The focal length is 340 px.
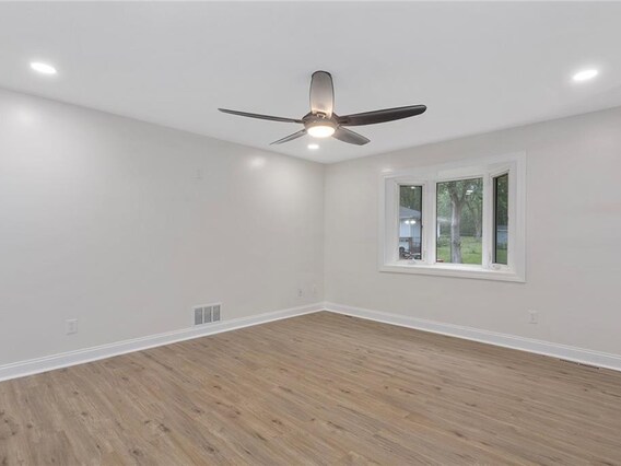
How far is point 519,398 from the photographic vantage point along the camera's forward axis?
269 cm

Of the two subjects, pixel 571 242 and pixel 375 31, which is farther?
pixel 571 242

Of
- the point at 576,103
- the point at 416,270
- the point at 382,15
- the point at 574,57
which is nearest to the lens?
the point at 382,15

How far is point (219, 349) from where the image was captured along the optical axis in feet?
12.4

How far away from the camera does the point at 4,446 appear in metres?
2.00

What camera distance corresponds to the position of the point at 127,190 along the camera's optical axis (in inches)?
145

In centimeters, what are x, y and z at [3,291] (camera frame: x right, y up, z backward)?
(-267, -51, -295)

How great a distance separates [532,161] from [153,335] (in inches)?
183

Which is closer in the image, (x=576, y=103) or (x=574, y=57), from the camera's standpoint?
(x=574, y=57)

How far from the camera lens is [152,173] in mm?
3865

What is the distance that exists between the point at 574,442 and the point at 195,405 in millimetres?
2498

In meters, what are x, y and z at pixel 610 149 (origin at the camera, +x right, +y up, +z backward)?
(2.92, 0.81, -3.40)

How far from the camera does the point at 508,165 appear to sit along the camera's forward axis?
4137 millimetres

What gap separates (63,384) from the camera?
2.83 metres

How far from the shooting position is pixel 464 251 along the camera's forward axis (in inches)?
191

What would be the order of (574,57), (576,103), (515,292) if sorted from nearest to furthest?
(574,57), (576,103), (515,292)

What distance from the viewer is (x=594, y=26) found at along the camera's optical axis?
2101 mm

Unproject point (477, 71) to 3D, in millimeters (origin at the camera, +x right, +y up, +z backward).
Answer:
(1272, 1232, -2648)

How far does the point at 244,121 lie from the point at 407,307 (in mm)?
3260

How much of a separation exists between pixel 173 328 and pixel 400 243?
3413 mm

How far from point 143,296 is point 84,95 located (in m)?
2.09

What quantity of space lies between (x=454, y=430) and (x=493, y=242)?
287cm

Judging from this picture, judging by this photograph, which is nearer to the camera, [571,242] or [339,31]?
[339,31]
